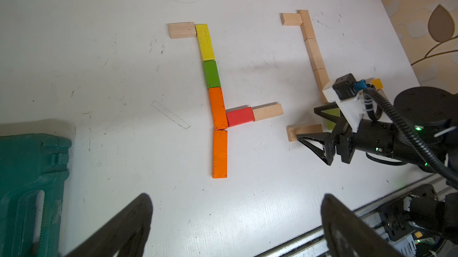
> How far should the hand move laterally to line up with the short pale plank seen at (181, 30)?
That's 12.7 cm left.
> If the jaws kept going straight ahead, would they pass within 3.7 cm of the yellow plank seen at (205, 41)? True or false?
false
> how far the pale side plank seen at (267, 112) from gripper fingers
About 31.0 cm from the pale side plank seen at (267, 112).
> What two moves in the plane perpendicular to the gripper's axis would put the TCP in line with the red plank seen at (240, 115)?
The alignment correction needed for the red plank seen at (240, 115) in the gripper frame is 0.7 cm right and 9.7 cm down.
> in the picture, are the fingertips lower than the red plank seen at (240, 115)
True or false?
True.
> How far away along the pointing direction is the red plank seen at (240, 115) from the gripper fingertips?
Roughly 26.2 cm.
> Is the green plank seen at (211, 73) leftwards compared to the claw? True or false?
true
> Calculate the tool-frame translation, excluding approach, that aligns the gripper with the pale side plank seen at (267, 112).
In the tool frame, pointing the fingers straight at the pale side plank seen at (267, 112) calls for a shift of 7.1 cm right and 10.0 cm down.
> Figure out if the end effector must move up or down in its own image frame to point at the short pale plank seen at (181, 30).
Go up to aim at the short pale plank seen at (181, 30).
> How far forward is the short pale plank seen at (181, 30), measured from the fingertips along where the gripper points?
36.7 cm in the pointing direction.
